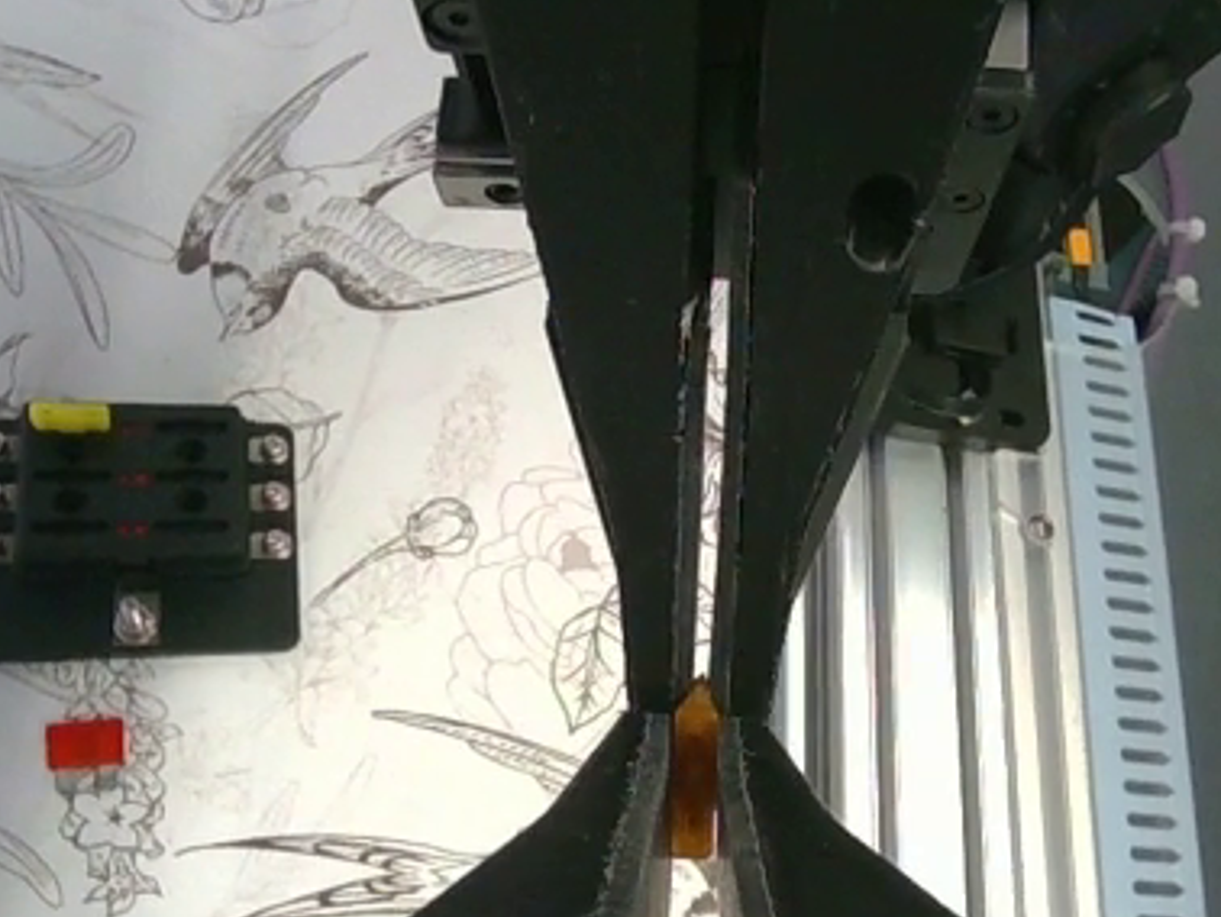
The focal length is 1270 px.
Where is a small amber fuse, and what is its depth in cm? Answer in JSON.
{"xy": [692, 786], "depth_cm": 14.9}
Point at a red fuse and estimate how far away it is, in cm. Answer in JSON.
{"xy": [82, 747], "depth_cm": 33.3}
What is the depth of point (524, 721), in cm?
37.4
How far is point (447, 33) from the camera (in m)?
0.144
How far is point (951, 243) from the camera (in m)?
0.177
